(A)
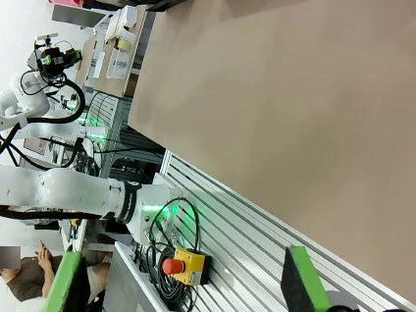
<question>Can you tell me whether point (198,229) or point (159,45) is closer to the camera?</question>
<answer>That's point (198,229).</answer>
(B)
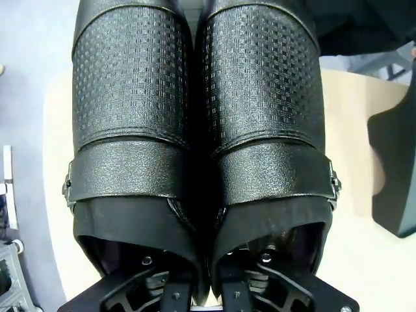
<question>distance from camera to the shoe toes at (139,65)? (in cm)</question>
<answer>The camera is 9.9cm from the shoe toes at (139,65).</answer>
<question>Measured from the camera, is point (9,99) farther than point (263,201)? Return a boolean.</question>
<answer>true</answer>
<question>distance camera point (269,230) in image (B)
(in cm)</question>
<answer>Around 9.2cm.</answer>
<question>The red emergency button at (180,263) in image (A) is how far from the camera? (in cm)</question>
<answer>It's 79.2cm away.</answer>
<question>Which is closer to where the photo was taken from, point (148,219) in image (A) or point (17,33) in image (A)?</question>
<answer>Point (148,219) in image (A).</answer>
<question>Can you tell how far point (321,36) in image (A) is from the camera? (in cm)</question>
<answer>I'd say 44.5cm.</answer>
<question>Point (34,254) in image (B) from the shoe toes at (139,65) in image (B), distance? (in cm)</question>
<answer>Straight line: 158.1cm.</answer>
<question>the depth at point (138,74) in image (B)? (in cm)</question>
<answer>Around 9.9cm.</answer>
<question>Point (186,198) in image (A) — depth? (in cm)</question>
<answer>Point (186,198) in image (A) sits about 98.3cm away.</answer>
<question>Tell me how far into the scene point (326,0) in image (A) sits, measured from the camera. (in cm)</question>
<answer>The camera is 44.5cm from point (326,0) in image (A).</answer>
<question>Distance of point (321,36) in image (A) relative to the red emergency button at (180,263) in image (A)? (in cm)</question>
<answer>Around 57.8cm.</answer>
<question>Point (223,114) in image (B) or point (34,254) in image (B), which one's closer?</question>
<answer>point (223,114) in image (B)</answer>
